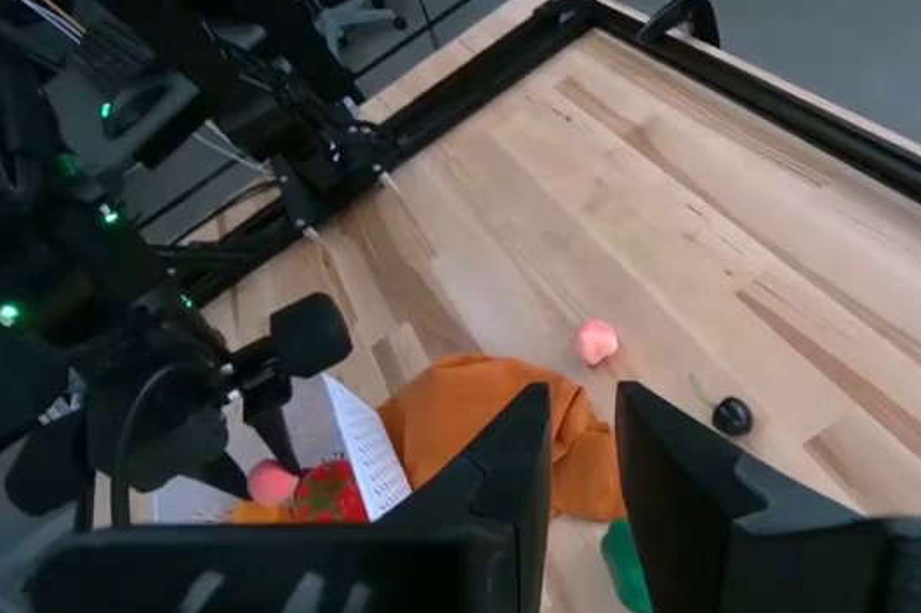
1. Should the TCP slide left or right to align with the orange cloth at (452, 400)?
From what I can see, left.
2. Still short of the orange cloth at (452, 400) after the jaws advance 600 mm straight ahead? (Y/N)
N
